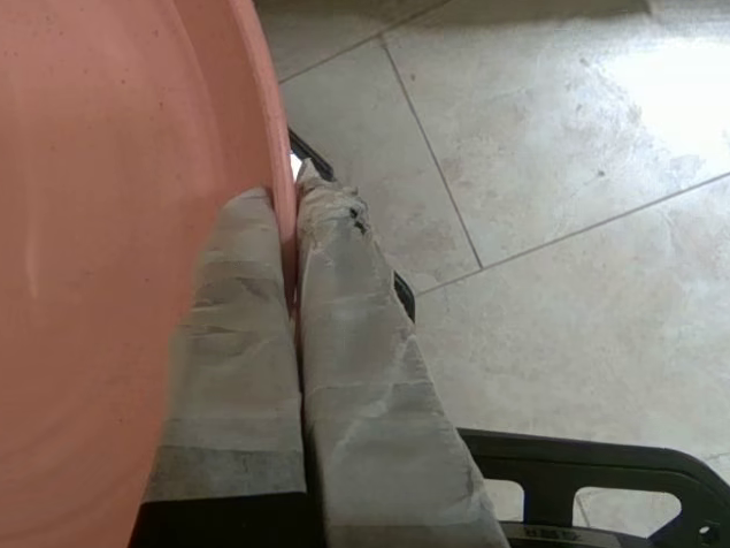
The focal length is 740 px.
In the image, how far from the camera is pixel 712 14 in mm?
920

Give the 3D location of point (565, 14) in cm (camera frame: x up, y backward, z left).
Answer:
(31.0, -92.8, -23.3)

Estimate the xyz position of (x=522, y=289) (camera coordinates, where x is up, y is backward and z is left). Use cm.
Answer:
(-1.9, -100.4, -19.5)

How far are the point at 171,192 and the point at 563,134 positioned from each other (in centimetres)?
87.0

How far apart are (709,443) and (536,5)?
0.59 m

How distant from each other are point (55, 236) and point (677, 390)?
3.234 ft

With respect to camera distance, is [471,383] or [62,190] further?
[471,383]

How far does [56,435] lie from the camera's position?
0.17 meters

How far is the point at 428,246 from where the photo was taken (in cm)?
99.9

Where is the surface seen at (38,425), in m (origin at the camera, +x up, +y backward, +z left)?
(-0.037, -0.171, 0.079)

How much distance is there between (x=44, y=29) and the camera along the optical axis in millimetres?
145

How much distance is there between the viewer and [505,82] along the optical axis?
3.112ft

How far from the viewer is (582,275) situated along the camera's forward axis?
3.270ft

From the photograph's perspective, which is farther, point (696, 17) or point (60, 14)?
point (696, 17)

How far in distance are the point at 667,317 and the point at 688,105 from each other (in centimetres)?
25.8

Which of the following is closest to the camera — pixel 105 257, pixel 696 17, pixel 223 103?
pixel 223 103

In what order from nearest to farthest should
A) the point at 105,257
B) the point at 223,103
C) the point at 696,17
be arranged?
the point at 223,103
the point at 105,257
the point at 696,17

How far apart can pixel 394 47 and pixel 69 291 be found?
839 millimetres

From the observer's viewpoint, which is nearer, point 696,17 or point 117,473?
point 117,473

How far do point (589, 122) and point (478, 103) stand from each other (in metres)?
0.13

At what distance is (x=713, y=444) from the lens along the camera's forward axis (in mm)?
1030

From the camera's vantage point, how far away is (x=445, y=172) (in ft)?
3.20

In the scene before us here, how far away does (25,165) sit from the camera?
15.7cm
